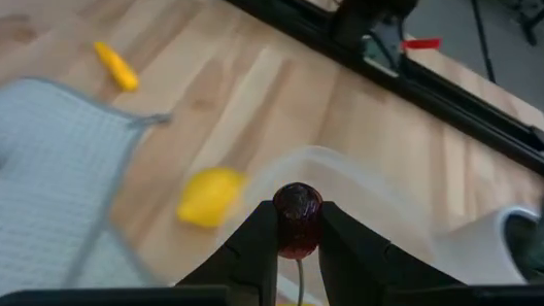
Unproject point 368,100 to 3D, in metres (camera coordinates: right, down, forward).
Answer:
(0.122, -0.066, 0.425)

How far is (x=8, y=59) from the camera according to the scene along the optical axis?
27.4 cm

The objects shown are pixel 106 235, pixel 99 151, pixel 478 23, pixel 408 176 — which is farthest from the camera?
pixel 478 23

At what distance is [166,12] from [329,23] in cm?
20.5

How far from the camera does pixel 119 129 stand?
10.62 inches

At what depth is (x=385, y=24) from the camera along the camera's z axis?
16.88 inches

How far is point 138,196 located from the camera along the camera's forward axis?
24.9 centimetres

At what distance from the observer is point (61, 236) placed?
211 mm

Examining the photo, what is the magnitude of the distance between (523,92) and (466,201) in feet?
9.906

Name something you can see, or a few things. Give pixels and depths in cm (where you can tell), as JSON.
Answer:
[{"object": "thin stem", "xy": [301, 284]}, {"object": "small dark-red berry", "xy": [298, 205], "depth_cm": 10.0}]

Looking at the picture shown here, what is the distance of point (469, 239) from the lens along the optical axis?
0.287m

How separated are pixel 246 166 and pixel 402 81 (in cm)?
26.7

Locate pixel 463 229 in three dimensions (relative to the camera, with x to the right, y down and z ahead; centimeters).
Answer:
(17.6, 7.0, 30.6)

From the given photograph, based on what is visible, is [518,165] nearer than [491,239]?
No

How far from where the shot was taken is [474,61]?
2.710m

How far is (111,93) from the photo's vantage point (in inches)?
11.49

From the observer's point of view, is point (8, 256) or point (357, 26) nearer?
point (8, 256)

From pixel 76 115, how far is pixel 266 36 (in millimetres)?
247
